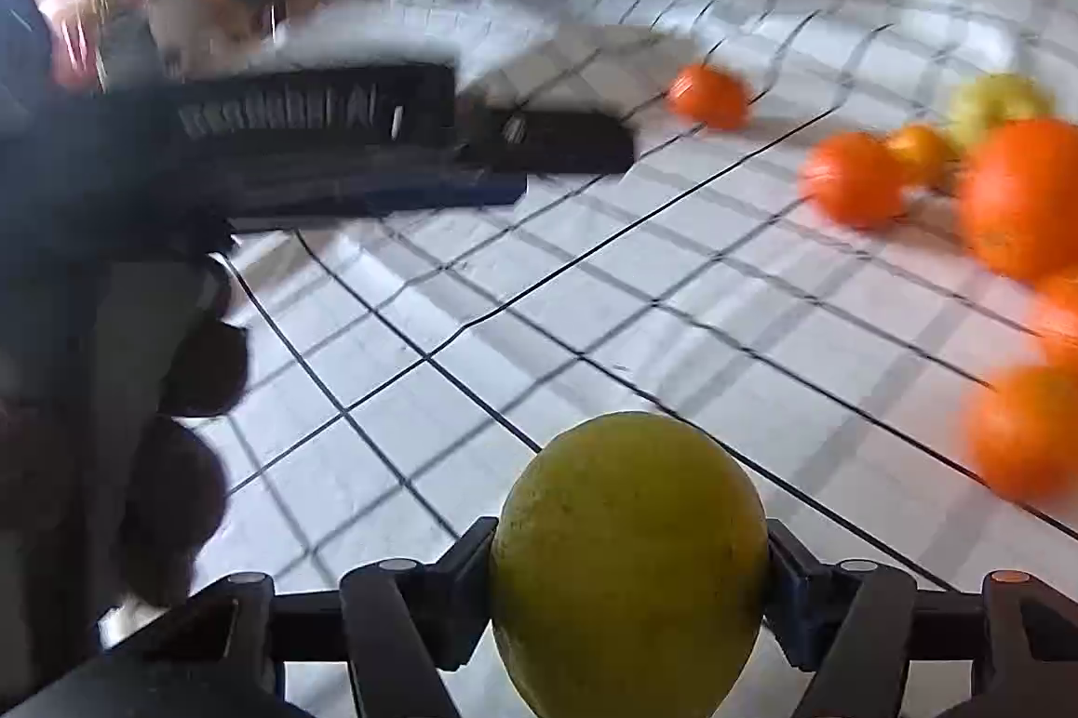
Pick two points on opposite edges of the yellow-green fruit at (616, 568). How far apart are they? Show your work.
Actual size ≈ 4.5 cm
Endpoints: (491, 568), (766, 568)
Size in pixels = 766 − 491 = 275 px
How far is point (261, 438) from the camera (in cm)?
24.0
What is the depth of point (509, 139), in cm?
12.3
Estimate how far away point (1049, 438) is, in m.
0.167
